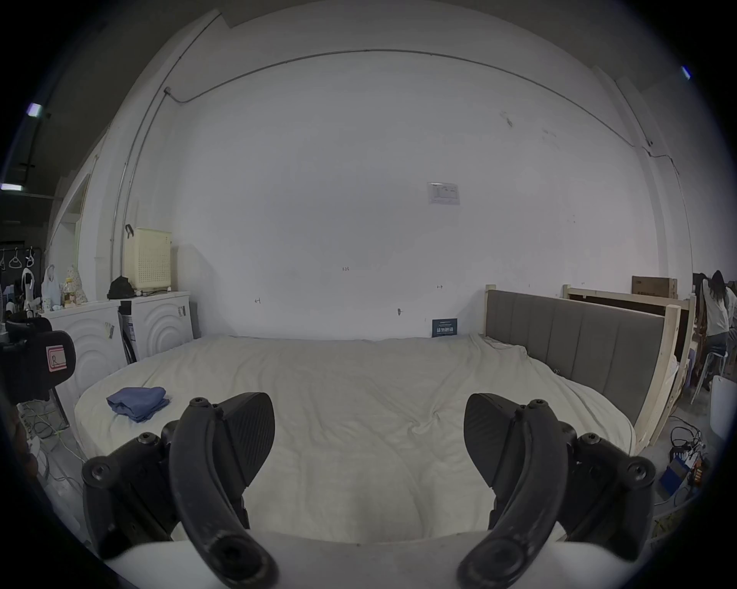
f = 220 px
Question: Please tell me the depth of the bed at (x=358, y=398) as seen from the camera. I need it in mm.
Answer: 662 mm

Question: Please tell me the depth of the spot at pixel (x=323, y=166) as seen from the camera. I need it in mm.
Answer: 1344 mm

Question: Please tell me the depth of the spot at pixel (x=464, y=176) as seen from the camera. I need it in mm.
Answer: 1308 mm

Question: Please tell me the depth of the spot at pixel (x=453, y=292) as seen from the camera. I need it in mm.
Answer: 1366 mm

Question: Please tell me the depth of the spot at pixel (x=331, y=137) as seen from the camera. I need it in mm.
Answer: 1324 mm

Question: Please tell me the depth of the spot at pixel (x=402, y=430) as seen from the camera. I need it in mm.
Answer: 500 mm

